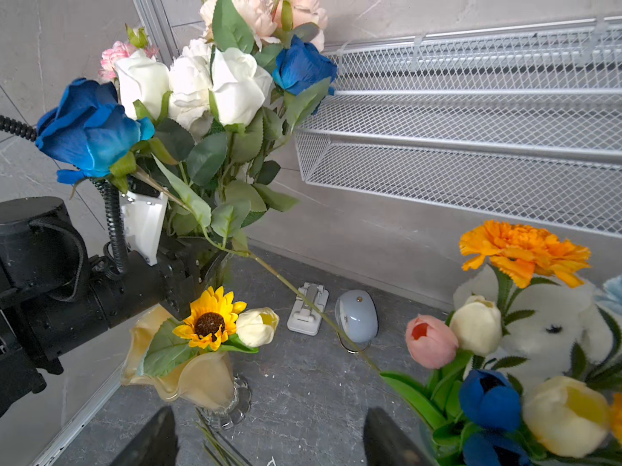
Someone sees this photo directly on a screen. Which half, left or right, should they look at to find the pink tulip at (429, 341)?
right

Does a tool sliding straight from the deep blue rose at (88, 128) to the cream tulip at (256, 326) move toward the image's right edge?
yes

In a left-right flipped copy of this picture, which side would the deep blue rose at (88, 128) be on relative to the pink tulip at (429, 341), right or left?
right

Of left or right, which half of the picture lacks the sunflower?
right

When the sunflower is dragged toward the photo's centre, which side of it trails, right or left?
left

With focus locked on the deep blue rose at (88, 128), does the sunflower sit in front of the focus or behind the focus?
behind the focus

